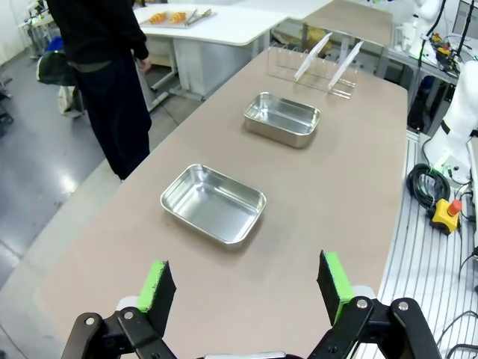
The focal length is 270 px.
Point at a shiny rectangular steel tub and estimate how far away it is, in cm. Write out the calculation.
Pixel: (216, 205)
Edges: (197, 229), (227, 176)
Apparent size = sqrt((227 - 197)^2 + (229 - 176)^2) = 61 px
Physical size ≈ 12.1 cm
Distance = focal length * physical size / apparent size = 270 * 12.1 / 61 = 53.6 cm
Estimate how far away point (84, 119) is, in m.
2.294
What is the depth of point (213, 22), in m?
1.314
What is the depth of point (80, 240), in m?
0.507
